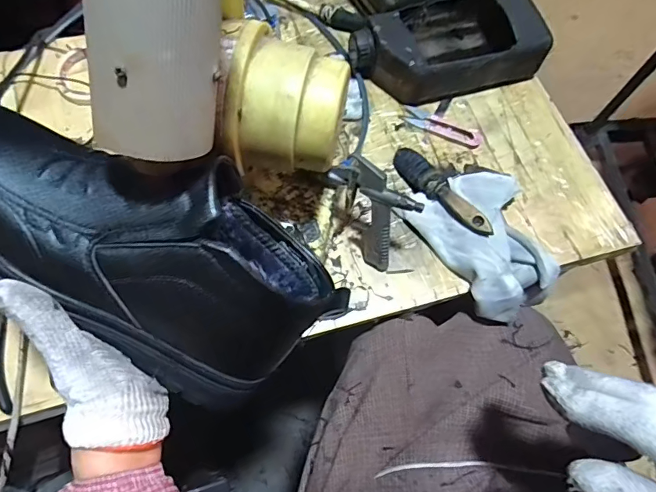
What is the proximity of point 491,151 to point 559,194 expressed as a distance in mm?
92

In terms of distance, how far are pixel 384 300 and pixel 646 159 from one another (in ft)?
2.819

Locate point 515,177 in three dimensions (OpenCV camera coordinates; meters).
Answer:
(0.217, -0.079, 0.550)

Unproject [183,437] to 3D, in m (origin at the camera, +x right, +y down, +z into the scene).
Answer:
(-0.282, 0.372, 0.843)

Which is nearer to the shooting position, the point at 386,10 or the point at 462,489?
the point at 462,489

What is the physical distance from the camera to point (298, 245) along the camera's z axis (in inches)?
12.76

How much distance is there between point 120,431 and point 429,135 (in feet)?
1.556

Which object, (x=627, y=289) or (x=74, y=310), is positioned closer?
(x=74, y=310)

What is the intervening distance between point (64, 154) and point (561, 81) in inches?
63.04

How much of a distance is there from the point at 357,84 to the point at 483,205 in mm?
223

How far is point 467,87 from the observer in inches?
23.93

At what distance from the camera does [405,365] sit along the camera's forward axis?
1.527 ft

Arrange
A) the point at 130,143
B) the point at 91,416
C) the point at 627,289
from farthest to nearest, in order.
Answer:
the point at 627,289 → the point at 91,416 → the point at 130,143

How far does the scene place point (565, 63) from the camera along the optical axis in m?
1.498

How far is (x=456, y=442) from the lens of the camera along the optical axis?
0.449m

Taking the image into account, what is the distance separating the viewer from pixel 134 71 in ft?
0.676

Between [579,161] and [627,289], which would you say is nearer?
[579,161]

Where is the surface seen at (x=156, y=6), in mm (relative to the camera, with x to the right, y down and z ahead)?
(-75, -105, 197)

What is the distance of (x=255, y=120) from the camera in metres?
0.351

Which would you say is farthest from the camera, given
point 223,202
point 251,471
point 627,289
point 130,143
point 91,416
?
point 627,289

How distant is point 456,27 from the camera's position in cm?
64.7

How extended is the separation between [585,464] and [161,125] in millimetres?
324

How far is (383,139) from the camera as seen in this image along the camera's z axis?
0.578 m
